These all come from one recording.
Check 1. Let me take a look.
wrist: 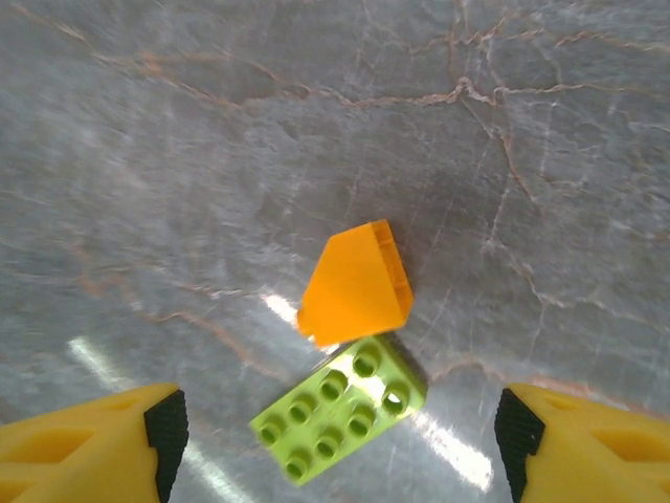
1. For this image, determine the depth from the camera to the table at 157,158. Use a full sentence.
The distance between the camera and the table at 157,158 comes out to 6.7 inches.
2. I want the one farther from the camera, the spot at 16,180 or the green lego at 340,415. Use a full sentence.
Of the spot at 16,180 and the green lego at 340,415, the one farther from the camera is the spot at 16,180.
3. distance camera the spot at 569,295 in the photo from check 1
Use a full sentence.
Looking through the camera, the spot at 569,295 in the photo from check 1 is about 5.3 inches away.
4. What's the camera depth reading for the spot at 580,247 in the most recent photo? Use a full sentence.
The depth of the spot at 580,247 in the most recent photo is 5.2 inches.
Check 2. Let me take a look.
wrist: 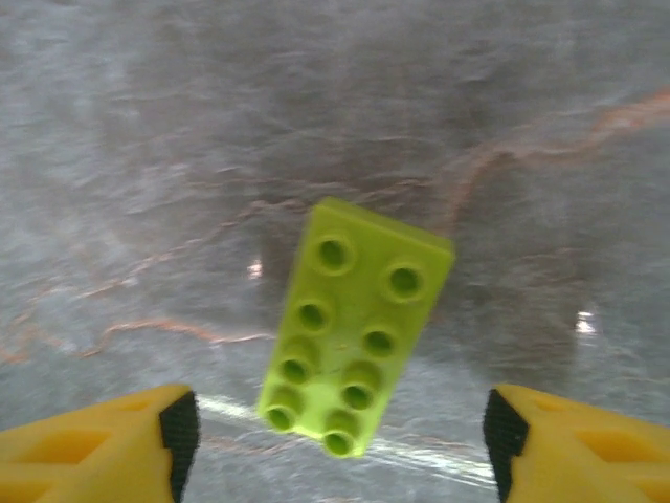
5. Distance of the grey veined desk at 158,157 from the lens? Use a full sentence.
The depth of the grey veined desk at 158,157 is 4.1 inches.
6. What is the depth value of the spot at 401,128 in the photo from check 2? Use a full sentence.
The camera depth at the spot at 401,128 in the photo from check 2 is 3.5 inches.
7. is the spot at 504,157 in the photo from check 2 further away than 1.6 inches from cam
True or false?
true
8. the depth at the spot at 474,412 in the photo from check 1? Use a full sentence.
The spot at 474,412 in the photo from check 1 appears at a camera distance of 5.8 inches.
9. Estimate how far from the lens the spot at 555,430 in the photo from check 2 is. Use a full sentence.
From the lens, the spot at 555,430 in the photo from check 2 is about 2.7 inches away.
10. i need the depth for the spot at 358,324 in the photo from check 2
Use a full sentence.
The spot at 358,324 in the photo from check 2 appears at a camera distance of 3.7 inches.
